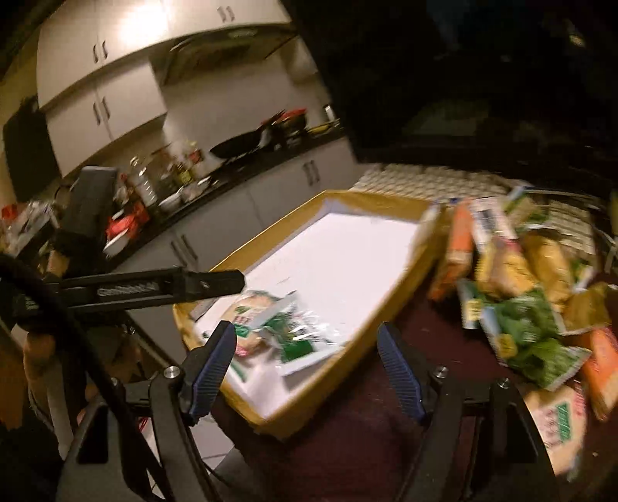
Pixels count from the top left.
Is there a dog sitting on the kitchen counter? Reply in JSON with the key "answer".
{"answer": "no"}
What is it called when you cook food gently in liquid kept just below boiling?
Simmering
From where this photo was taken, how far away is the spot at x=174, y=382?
66 millimeters
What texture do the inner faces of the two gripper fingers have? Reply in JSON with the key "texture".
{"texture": "ridged"}
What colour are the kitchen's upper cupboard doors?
White or off-white
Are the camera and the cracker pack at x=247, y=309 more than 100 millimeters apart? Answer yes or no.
yes
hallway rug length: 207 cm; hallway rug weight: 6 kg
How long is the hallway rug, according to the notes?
The hallway rug is 207 cm long.
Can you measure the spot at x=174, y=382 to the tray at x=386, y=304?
149 millimeters
